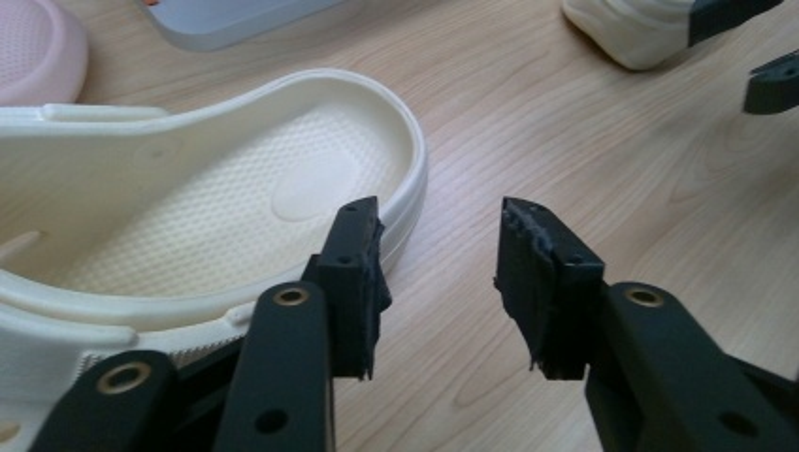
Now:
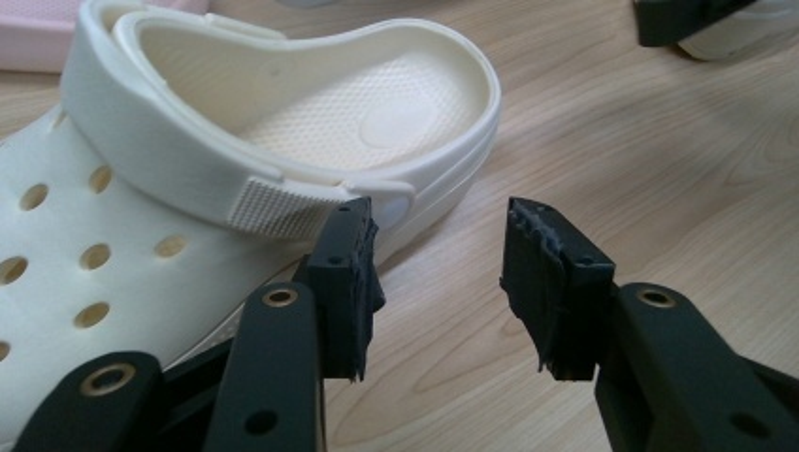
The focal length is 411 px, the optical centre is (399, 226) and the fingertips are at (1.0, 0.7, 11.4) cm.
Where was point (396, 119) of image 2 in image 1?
[314, 184]
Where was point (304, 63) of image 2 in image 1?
[193, 137]
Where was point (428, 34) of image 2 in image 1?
[340, 84]
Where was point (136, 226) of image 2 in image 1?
out of view
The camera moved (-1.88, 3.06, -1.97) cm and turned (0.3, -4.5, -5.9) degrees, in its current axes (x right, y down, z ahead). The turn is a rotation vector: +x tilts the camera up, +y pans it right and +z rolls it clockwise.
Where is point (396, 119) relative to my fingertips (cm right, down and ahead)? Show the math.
In image 1: (314, 184)
Lens distortion: small
With the camera's turn undone = (314, 184) rotated by (-0.3, 4.5, 5.9) degrees = (352, 180)
Disparity in y = 180 - 119 = 61 px
Pixels from centre = 180 - 226 = -46 px
Depth = (focal length * move down - pixels from centre * move ahead) / disparity = (411 * 3.06 - (-46) * (-1.97)) / 61 = (1257.66 - 90.62) / 61 = 1167.04 / 61 = 19.1 cm
Right of the camera = (x - centre x) * depth / focal length = (396 - 399) * 19.1 / 411 = -0.1 cm
Down from the camera = (y - centre y) * depth / focal length = (119 - 226) * 19.1 / 411 = -5.0 cm
From the fingertips = (right, down, depth) - fingertips = (-0.1, -5.0, 19.1) - (1.0, 0.7, 11.4) = (-1.1, -5.7, 7.7) cm
If I closed now, would that point be between the fingertips? no
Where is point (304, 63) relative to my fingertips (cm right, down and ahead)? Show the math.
In image 1: (193, 137)
Lens distortion: small
With the camera's turn undone = (193, 137) rotated by (-0.3, 4.5, 5.9) degrees = (242, 124)
Disparity in x = 242 - 304 = -62 px
Pixels from centre = 242 - 399 = -157 px
Depth = (focal length * move right - pixels from centre * move ahead) / disparity = (411 * (-1.88) - (-157) * (-1.97)) / (-62) = (-772.68 - 309.29) / (-62) = -1081.97 / (-62) = 17.5 cm
Right of the camera = (x - centre x) * depth / focal length = (304 - 399) * 17.5 / 411 = -4.0 cm
Down from the camera = (y - centre y) * depth / focal length = (63 - 226) * 17.5 / 411 = -6.9 cm
From the fingertips = (right, down, depth) - fingertips = (-4.0, -6.9, 17.5) - (1.0, 0.7, 11.4) = (-5.0, -7.6, 6.1) cm
If I closed now, would that point be between the fingertips? no
